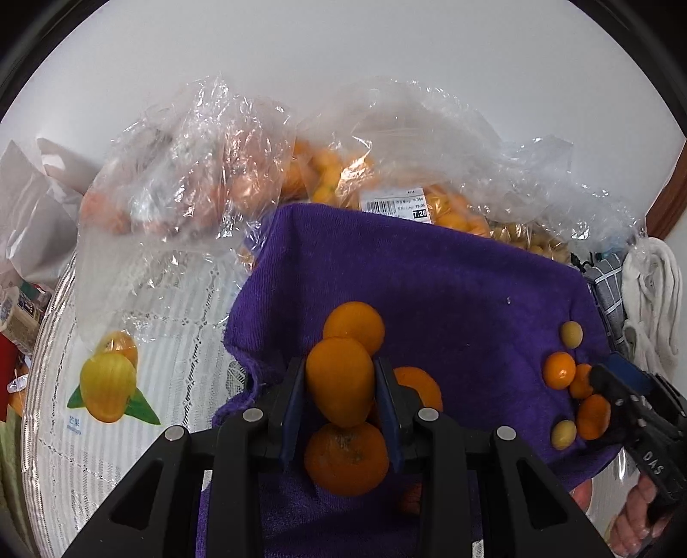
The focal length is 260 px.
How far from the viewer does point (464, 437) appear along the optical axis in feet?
0.223

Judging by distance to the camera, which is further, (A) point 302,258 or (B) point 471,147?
(B) point 471,147

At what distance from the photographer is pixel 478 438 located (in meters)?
0.067

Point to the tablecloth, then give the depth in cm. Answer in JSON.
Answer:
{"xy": [170, 376], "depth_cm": 13.2}

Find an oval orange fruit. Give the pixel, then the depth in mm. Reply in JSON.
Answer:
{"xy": [339, 382], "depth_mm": 102}

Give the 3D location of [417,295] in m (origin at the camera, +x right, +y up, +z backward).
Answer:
(0.057, 0.002, -0.188)

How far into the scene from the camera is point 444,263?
0.197 meters

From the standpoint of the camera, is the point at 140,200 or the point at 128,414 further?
the point at 140,200

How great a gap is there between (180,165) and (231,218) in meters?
0.062

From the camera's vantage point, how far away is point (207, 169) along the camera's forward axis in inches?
6.32

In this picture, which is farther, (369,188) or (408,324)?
(369,188)

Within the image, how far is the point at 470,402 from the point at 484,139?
23.2 centimetres

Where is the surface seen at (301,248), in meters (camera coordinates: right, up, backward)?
(-0.025, 0.033, -0.170)

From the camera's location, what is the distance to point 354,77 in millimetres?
184

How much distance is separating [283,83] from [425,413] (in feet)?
0.935

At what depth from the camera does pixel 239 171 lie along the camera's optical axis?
6.72 inches

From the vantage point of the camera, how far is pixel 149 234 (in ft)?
0.533

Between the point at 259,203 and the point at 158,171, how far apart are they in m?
0.089

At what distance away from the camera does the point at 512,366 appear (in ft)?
0.554

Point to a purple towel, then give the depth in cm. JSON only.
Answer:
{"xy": [430, 292], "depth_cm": 19.1}
